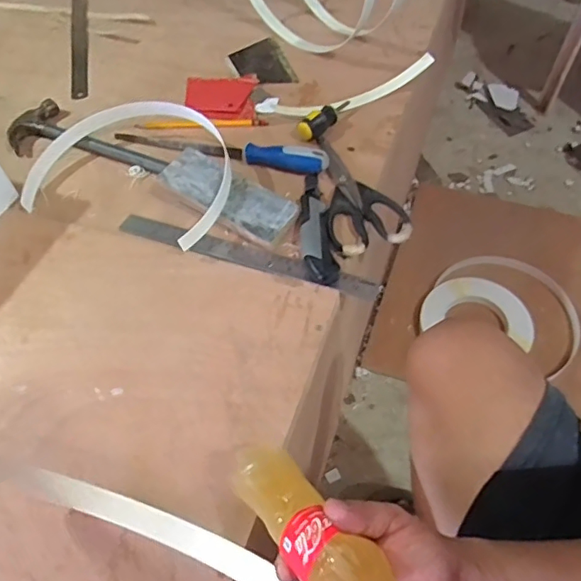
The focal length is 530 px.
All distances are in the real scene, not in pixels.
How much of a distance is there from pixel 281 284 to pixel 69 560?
1.067 feet

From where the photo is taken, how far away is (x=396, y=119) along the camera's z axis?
2.445ft

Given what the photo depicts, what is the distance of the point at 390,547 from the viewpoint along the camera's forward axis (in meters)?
0.353

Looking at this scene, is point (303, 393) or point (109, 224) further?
point (109, 224)

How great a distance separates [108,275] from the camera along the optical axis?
61.4cm

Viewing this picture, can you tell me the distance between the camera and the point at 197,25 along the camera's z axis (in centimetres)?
90.9

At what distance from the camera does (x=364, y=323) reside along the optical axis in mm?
976

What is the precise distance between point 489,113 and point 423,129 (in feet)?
0.609

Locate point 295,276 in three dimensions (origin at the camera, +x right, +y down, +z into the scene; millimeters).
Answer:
(6, -16, 601)

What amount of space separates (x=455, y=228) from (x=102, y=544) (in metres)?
0.865

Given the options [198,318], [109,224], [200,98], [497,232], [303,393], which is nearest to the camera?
[303,393]

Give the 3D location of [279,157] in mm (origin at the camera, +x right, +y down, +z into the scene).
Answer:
(-13, -176, 691)

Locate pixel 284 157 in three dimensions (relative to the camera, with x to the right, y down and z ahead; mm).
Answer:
(-7, -175, 689)

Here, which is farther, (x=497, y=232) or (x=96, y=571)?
(x=497, y=232)

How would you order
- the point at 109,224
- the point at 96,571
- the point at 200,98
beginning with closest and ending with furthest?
the point at 96,571 < the point at 109,224 < the point at 200,98

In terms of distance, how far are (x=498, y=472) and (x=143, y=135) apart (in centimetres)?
61.8

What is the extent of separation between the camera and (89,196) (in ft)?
2.290

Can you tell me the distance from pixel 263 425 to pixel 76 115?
556mm

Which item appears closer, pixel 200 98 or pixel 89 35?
pixel 200 98

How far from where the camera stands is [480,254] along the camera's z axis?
1021 millimetres

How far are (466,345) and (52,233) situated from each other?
0.504 metres

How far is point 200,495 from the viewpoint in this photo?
1.530ft

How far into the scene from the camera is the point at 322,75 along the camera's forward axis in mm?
813
